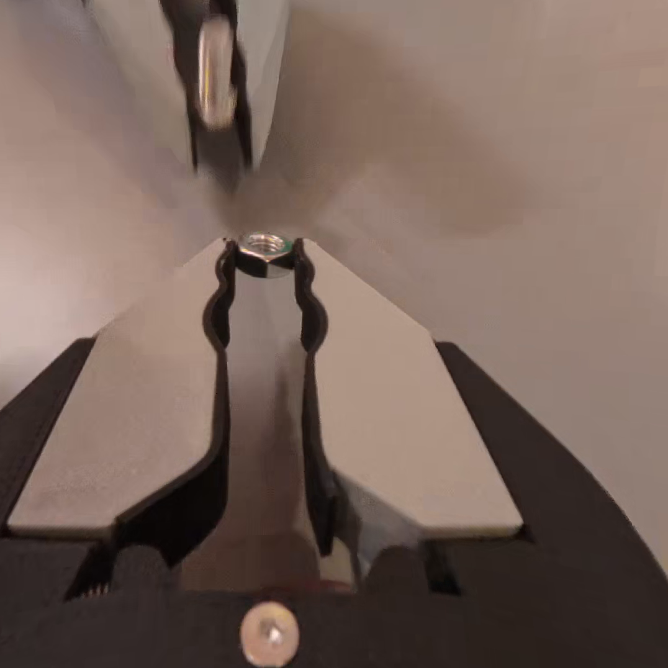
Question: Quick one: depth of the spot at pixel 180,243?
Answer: The depth is 19.0 centimeters.

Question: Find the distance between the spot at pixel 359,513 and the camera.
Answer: 7.2 centimeters from the camera.

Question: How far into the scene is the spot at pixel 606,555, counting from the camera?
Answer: Estimated at 6.9 centimeters.

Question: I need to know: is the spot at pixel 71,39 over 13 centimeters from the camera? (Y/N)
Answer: Y

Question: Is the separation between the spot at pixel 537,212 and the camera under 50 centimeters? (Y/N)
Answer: Y

